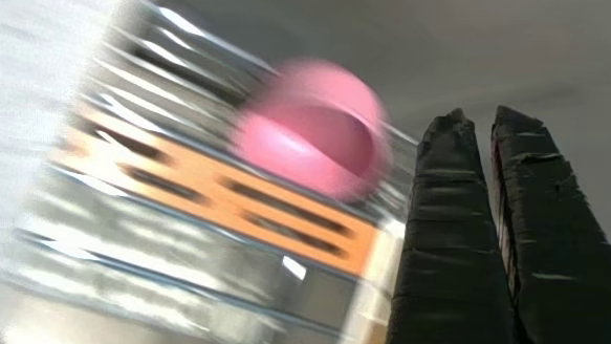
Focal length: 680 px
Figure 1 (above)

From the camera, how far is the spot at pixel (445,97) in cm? 70.9 centimeters
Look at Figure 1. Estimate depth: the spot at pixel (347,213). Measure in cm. 60.4 centimeters
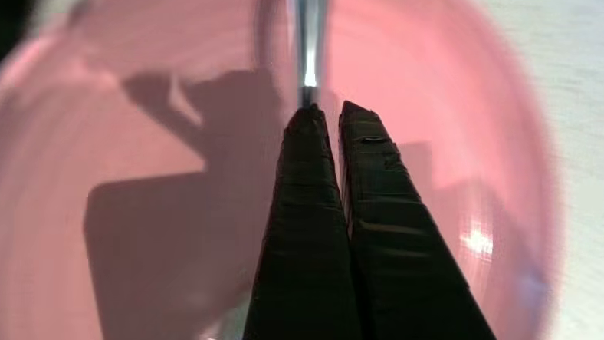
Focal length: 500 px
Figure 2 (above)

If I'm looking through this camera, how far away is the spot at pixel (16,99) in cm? 12.6 centimeters
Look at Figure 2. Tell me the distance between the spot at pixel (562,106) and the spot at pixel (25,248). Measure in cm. 22.6 centimeters
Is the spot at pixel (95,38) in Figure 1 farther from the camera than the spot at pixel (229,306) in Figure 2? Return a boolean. true
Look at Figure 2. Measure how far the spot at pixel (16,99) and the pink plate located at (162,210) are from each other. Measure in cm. 4.9 centimeters
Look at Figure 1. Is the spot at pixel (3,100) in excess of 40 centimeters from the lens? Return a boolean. false
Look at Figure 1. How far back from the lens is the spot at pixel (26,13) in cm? 24.2 centimeters
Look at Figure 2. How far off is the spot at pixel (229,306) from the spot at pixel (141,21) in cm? 9.1 centimeters
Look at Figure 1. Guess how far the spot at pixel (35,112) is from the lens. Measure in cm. 24.0 centimeters
